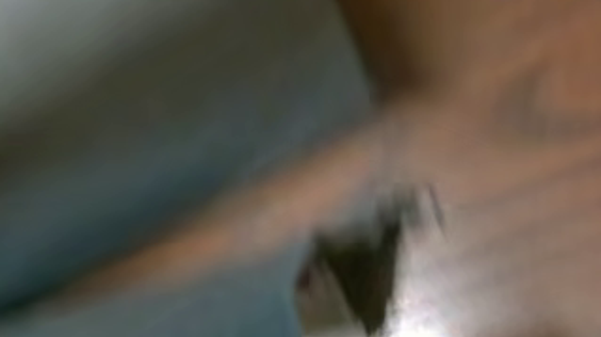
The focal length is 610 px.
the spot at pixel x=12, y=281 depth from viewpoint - 35.8 cm
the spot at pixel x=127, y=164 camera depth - 33.7 cm
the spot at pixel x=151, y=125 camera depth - 33.3 cm
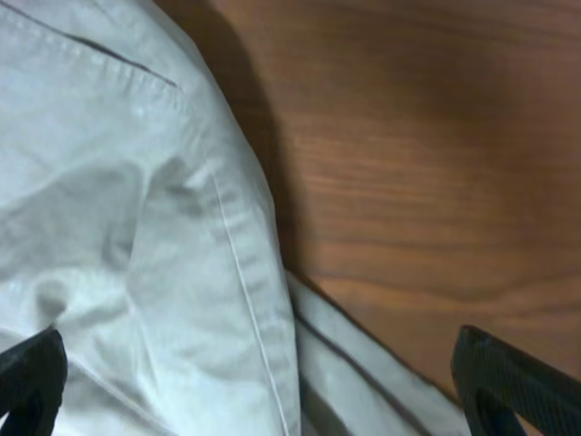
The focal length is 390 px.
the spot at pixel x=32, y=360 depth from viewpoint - 7.7 cm
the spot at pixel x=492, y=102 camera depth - 27.3 cm
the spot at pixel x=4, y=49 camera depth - 22.9 cm
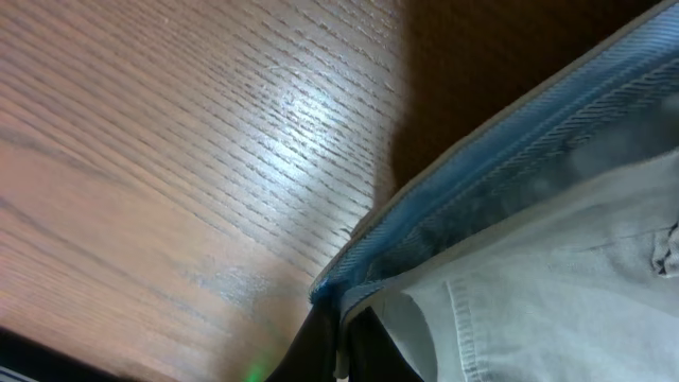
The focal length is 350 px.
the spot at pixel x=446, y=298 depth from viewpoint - 15.8 cm
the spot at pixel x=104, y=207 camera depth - 17.4 cm
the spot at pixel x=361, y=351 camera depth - 6.4 cm
